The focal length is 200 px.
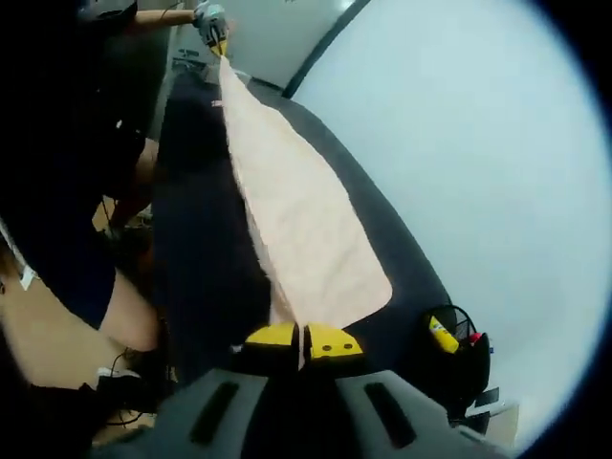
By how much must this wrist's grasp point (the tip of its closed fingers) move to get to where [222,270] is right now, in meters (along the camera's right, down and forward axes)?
(-0.099, -0.011, 0.072)

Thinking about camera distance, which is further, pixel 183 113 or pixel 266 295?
pixel 183 113

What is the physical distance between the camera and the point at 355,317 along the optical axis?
25.4 cm

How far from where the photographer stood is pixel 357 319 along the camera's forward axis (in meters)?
0.255

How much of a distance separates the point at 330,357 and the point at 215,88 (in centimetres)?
76.9

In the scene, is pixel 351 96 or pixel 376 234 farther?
pixel 351 96

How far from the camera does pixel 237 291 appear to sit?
0.195 metres

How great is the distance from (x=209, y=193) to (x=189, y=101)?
1.152 feet

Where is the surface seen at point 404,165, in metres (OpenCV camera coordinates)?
(0.354, -0.224, 0.630)

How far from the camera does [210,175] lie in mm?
271

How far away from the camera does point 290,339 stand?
0.092 meters

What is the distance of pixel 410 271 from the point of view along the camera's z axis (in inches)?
17.47

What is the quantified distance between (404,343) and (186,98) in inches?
29.26

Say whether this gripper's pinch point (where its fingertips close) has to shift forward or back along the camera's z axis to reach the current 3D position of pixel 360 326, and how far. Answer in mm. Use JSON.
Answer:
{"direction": "forward", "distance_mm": 125}

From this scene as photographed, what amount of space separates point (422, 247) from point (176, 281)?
680 mm

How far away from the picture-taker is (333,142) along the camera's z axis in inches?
29.45

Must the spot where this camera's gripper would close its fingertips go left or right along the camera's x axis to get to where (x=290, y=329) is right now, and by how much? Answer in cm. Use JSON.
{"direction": "left", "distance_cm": 2.0}

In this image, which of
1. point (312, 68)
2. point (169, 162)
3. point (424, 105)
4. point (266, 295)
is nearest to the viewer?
point (266, 295)

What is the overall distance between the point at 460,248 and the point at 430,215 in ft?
0.493

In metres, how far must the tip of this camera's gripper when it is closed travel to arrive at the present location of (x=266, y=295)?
0.101

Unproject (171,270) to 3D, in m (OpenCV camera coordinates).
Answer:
(-0.133, 0.041, 0.166)

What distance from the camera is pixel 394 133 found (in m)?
0.644

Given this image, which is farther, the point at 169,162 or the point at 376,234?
the point at 376,234

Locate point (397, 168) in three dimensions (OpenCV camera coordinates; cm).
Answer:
(33.4, -21.8, 65.5)

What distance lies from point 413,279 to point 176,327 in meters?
0.477

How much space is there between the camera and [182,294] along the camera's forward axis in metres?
0.159

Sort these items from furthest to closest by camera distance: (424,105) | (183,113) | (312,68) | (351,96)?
(312,68)
(351,96)
(424,105)
(183,113)
